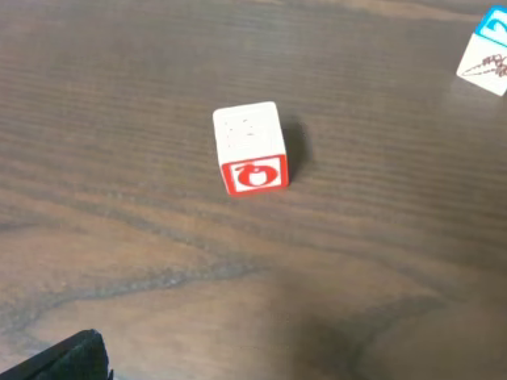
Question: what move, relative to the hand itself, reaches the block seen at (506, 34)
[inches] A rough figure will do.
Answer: 4 inches to the right, then 2 inches up, then 7 inches forward

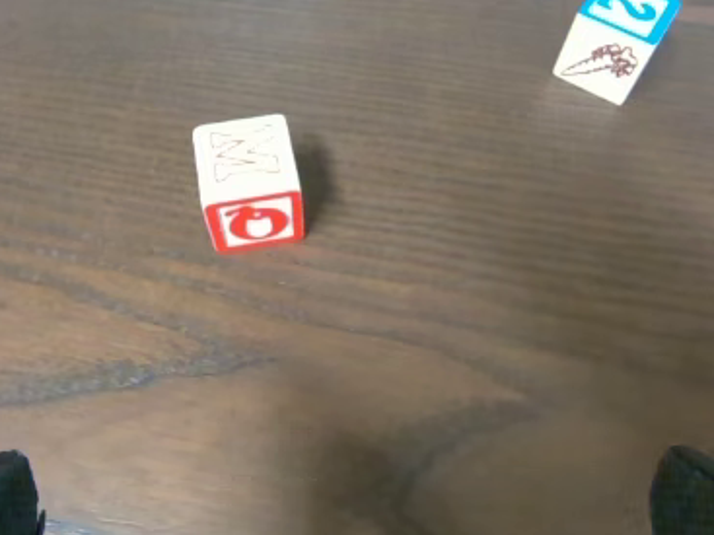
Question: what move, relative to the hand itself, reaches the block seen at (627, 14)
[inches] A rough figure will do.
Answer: 4 inches to the right, then 2 inches up, then 7 inches forward

